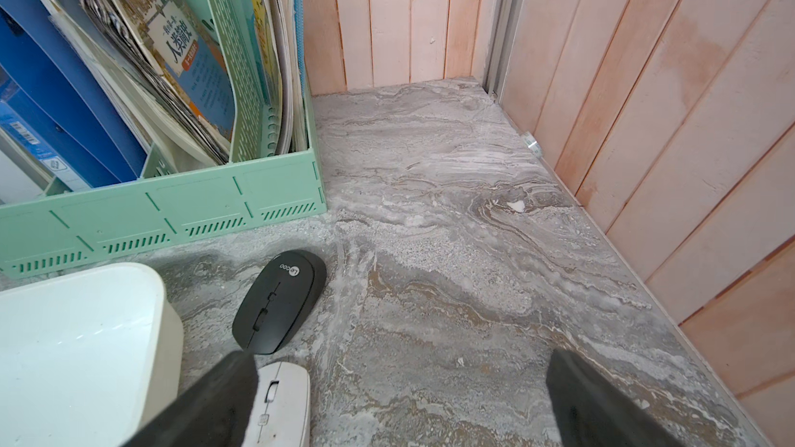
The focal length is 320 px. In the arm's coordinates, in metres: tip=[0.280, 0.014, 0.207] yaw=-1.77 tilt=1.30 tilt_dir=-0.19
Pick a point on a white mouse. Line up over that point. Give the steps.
White mouse: pixel (277, 414)
Where the gripper would land: below the image
Gap right in the image ~ -0.099 m
Gap up in the image ~ 0.032 m
Image right, in the arm's axes = (cos(yaw), sin(yaw)) = (cos(-1.77), sin(-1.77)) = (-0.198, -0.980)
Image up, in the arm's axes = (-sin(yaw), cos(yaw)) = (0.980, -0.198)
Move = gap right * image right + gap up * image up = -0.099 * (-0.198, -0.980) + 0.032 * (0.980, -0.198) = (0.051, 0.091) m
Target = tip + move = (0.280, 0.014) + (0.051, 0.091) = (0.331, 0.105) m
Distance to move = sqrt(0.051**2 + 0.091**2) = 0.104 m
Lined up already (within 0.02 m)? 0.104 >= 0.02, so no
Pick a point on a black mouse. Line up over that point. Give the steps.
Black mouse: pixel (278, 301)
Where the gripper would land: below the image
Gap right in the image ~ -0.122 m
Gap up in the image ~ 0.114 m
Image right, in the arm's axes = (cos(yaw), sin(yaw)) = (cos(-1.77), sin(-1.77)) = (-0.198, -0.980)
Image up, in the arm's axes = (-sin(yaw), cos(yaw)) = (0.980, -0.198)
Move = gap right * image right + gap up * image up = -0.122 * (-0.198, -0.980) + 0.114 * (0.980, -0.198) = (0.136, 0.097) m
Target = tip + move = (0.280, 0.014) + (0.136, 0.097) = (0.416, 0.111) m
Distance to move = sqrt(0.136**2 + 0.097**2) = 0.167 m
Lined up already (within 0.02 m)? 0.167 >= 0.02, so no
